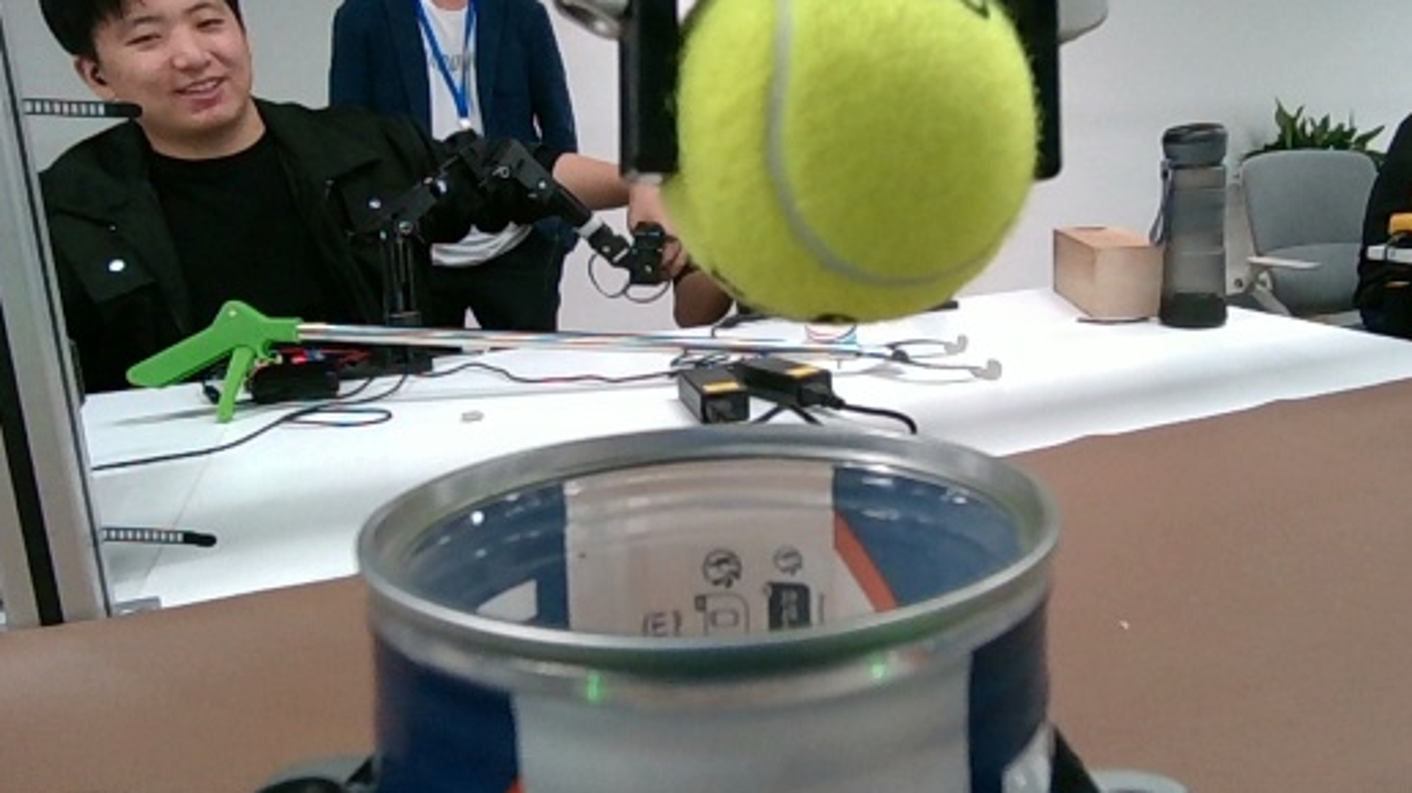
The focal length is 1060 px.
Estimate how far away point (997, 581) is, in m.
0.096
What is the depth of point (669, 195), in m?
0.211
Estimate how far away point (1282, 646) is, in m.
0.500
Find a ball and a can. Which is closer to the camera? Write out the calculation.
Ball: pixel (855, 127), depth ≈ 18.9 cm
Can: pixel (710, 712), depth ≈ 8.3 cm
Depths: 8.3 < 18.9
Answer: can
